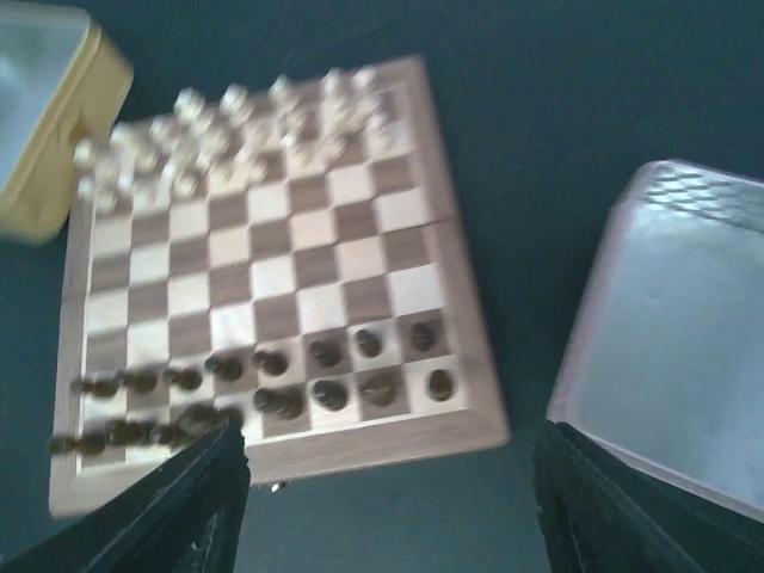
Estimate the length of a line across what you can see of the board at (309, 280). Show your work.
Real span ~ 28.7 cm
Endpoints: (61, 332), (464, 249)
Span in the image = sqrt((464 - 61)**2 + (332 - 249)**2) = 411 px
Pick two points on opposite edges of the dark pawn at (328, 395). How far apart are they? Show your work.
Real span ~ 2.0 cm
Endpoints: (313, 395), (346, 395)
Span in the image = 346 - 313 = 33 px
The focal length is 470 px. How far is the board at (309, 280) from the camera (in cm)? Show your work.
Distance from the camera = focal length * real span / span in the image = 470 * 28.7 / 411 = 32.8 cm
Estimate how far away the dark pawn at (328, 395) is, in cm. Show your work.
Distance from the camera = focal length * real span / span in the image = 470 * 2.0 / 33 = 28.5 cm
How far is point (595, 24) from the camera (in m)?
0.373
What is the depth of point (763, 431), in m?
0.263
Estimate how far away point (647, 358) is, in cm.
28.4
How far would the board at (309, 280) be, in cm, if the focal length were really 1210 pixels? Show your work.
Distance from the camera = focal length * real span / span in the image = 1210 * 28.7 / 411 = 84.5 cm
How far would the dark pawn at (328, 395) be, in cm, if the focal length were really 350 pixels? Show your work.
Distance from the camera = focal length * real span / span in the image = 350 * 2.0 / 33 = 21.2 cm
